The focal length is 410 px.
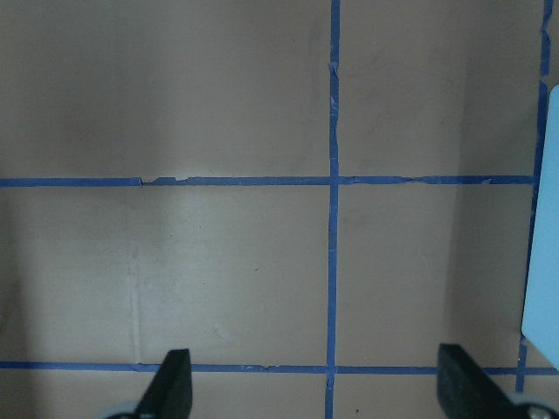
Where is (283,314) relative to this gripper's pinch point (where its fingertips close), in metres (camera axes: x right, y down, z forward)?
(-0.009, 0.074, 0.347)

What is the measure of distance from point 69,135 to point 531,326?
23.16 inches

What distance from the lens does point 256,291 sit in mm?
504

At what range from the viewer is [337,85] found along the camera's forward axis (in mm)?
467

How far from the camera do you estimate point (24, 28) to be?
0.470 m

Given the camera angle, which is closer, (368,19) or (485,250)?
(368,19)

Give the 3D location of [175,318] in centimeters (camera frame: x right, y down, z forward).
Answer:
(-13.3, 13.7, 51.3)

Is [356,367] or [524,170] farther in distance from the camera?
[356,367]

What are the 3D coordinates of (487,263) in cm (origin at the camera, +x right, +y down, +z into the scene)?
(24.9, 6.5, 48.9)

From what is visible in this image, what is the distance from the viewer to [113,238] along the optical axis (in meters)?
0.502

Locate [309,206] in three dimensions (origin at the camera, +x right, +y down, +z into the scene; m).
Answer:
(0.034, -0.004, 0.487)

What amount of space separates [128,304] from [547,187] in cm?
51.6

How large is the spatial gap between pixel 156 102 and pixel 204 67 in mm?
70

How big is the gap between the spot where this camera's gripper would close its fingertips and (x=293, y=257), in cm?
33.7

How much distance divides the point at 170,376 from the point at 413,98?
428mm

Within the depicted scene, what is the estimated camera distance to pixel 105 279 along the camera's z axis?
0.509 meters

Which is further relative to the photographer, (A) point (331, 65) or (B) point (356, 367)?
(B) point (356, 367)

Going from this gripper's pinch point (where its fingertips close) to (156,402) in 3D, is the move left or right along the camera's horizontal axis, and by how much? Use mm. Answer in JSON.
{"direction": "left", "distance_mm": 46}

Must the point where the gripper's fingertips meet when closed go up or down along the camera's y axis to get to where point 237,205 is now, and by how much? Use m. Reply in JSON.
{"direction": "up", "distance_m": 0.062}

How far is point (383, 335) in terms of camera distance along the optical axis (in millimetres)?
506

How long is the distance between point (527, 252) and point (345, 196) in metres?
0.230

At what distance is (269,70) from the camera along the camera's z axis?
0.467 m

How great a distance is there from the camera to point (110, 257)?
505 millimetres

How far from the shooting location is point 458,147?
472 mm

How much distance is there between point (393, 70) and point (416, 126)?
0.069 m
